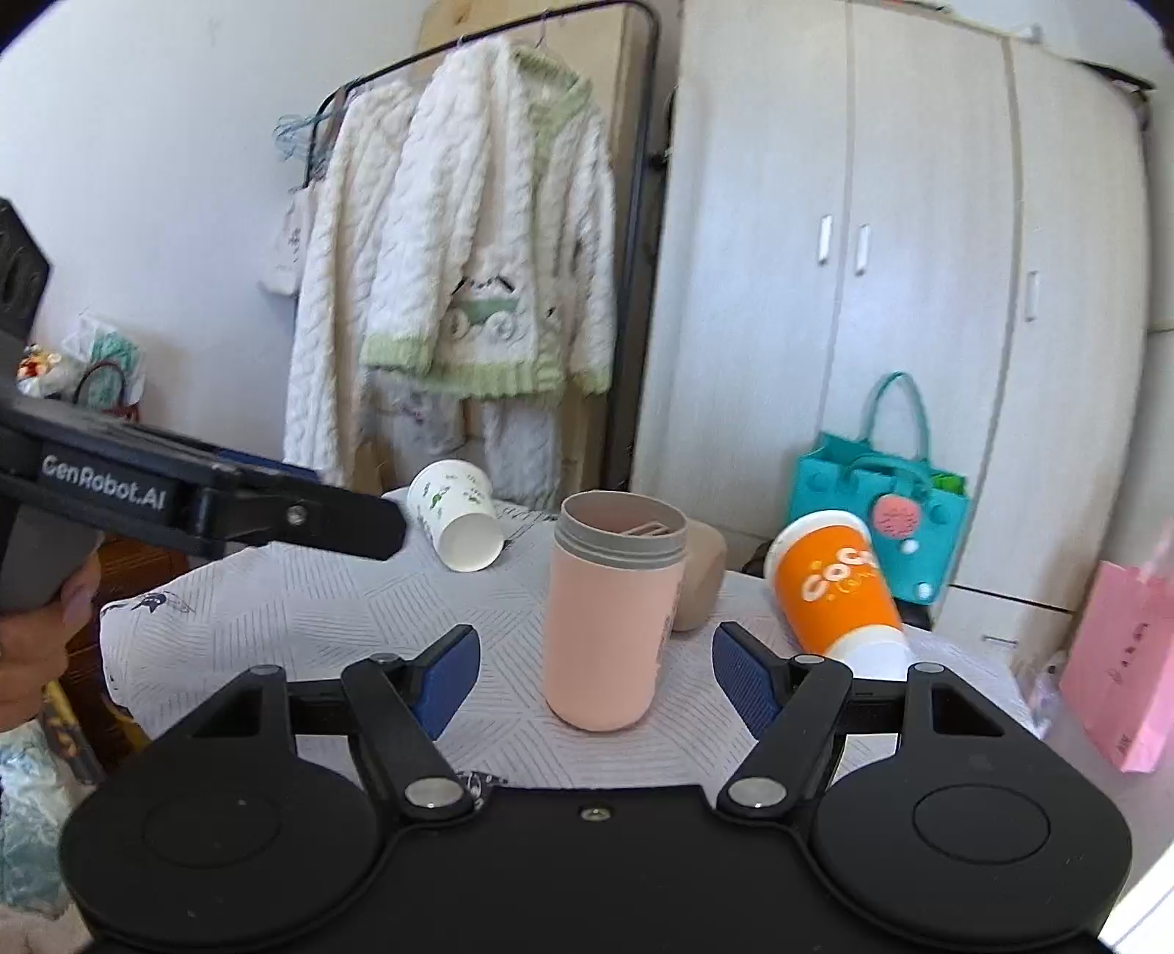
Q1. Is less or more of the teal bag at pixel (841, 475) found on the photo's right half than on its left half?
Options: more | less
A1. more

Q2. Which half of the picture would contain the teal bag at pixel (841, 475), left or right, after a flip that keeps the left and right edges where they are?
Options: left | right
A2. right

Q3. Which way should the wrist shift in the image, right or left, to go from hovering above the orange cup at pixel (825, 577) to hovering above the pink cup at pixel (617, 564)?
Options: left | right
A3. left

Q4. Which direction, right or left, should a viewer glance to move from the pink cup at pixel (617, 564) over to the orange cup at pixel (825, 577) in this picture?
Options: right | left
A4. right

